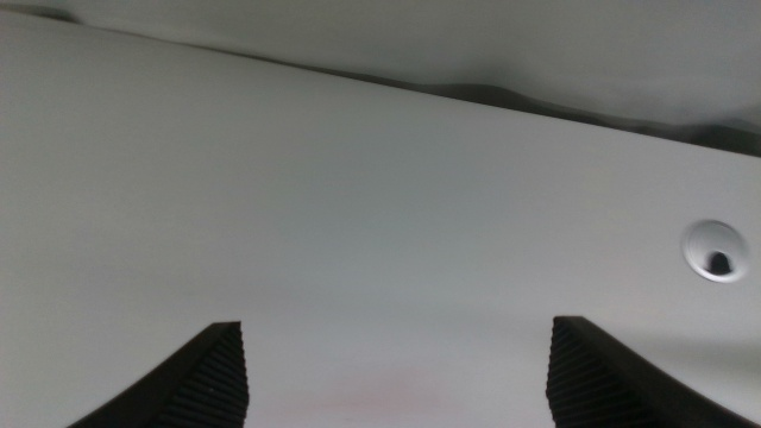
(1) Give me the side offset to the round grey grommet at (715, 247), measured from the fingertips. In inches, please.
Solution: right: 11.1in
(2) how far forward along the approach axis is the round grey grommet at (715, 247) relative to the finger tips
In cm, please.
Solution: 33.1cm
